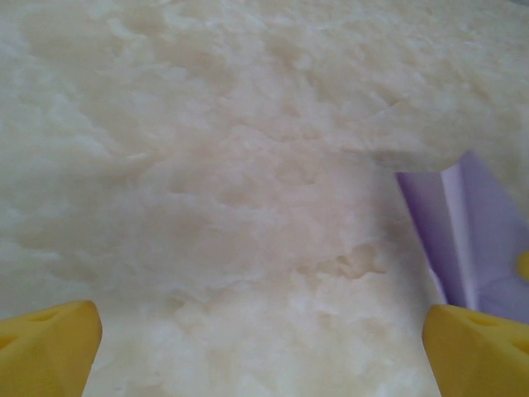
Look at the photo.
Is the purple paper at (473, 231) found on the right side of the jaws from the camera's view? Reply YES or NO.
Answer: YES.
